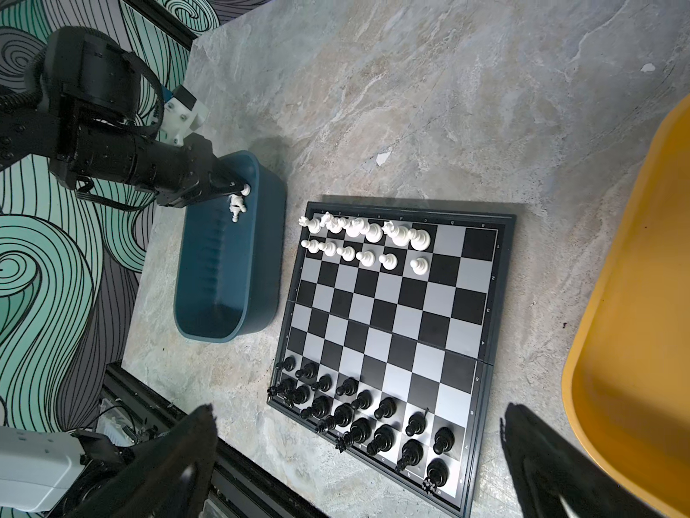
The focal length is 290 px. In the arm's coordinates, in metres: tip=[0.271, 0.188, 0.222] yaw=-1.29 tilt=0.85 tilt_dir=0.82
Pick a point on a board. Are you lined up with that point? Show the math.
Board: at (399, 330)
Spot straight below the gripper: (467, 361)
Offset right in the image ≈ -0.062 m
Offset up in the image ≈ 0.026 m
Image right, in the arm's axes = (cos(yaw), sin(yaw)) = (cos(-1.29), sin(-1.29)) = (0.277, -0.961)
Image up, in the arm's axes = (-sin(yaw), cos(yaw)) = (0.961, 0.277)
Move = offset right × image right + offset up × image up = -0.062 × (0.277, -0.961) + 0.026 × (0.961, 0.277) = (0.008, 0.067) m
Goal = tip + move = (0.271, 0.188) + (0.008, 0.067) = (0.279, 0.255) m
Length of the move = √(0.008² + 0.067²) = 0.067 m
Lined up (within 0.02 m)? 0.067 ≥ 0.02, so no
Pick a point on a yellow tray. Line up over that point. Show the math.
Yellow tray: at (661, 376)
Spot straight below the gripper: (467, 361)
Offset right in the image ≈ 0.131 m
Offset up in the image ≈ -0.005 m
Image right, in the arm's axes = (cos(yaw), sin(yaw)) = (cos(-1.29), sin(-1.29)) = (0.277, -0.961)
Image up, in the arm's axes = (-sin(yaw), cos(yaw)) = (0.961, 0.277)
Move = offset right × image right + offset up × image up = 0.131 × (0.277, -0.961) + (-0.005) × (0.961, 0.277) = (0.031, -0.127) m
Goal = tip + move = (0.271, 0.188) + (0.031, -0.127) = (0.302, 0.061) m
Length of the move = √(0.031² + (-0.127)²) = 0.131 m
Lined up already (within 0.02 m)? 0.131 ≥ 0.02, so no
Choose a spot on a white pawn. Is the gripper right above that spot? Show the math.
White pawn: at (420, 265)
Spot straight below the gripper: (467, 361)
Offset right in the image ≈ -0.033 m
Offset up in the image ≈ 0.083 m
Image right, in the arm's axes = (cos(yaw), sin(yaw)) = (cos(-1.29), sin(-1.29)) = (0.277, -0.961)
Image up, in the arm's axes = (-sin(yaw), cos(yaw)) = (0.961, 0.277)
Move = offset right × image right + offset up × image up = -0.033 × (0.277, -0.961) + 0.083 × (0.961, 0.277) = (0.071, 0.055) m
Goal = tip + move = (0.271, 0.188) + (0.071, 0.055) = (0.342, 0.243) m
Length of the move = √(0.071² + 0.055²) = 0.090 m
Lined up (within 0.02 m)? 0.090 ≥ 0.02, so no
